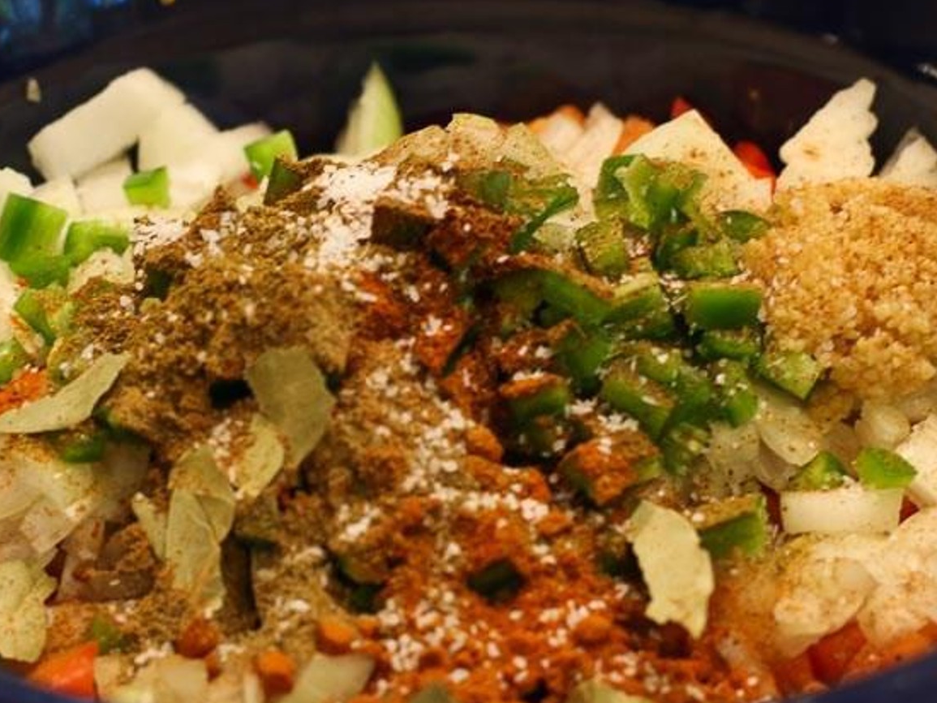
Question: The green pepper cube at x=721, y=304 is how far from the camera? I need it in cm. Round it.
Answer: About 40 cm.

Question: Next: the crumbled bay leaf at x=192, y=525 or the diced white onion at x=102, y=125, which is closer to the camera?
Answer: The crumbled bay leaf.

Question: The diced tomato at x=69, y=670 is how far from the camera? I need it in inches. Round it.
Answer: About 15 in.

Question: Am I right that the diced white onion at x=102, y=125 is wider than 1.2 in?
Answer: No.

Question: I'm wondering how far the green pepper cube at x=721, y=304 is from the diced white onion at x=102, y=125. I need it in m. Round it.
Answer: About 0.15 m.

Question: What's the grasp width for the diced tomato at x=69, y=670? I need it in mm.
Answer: About 11 mm.

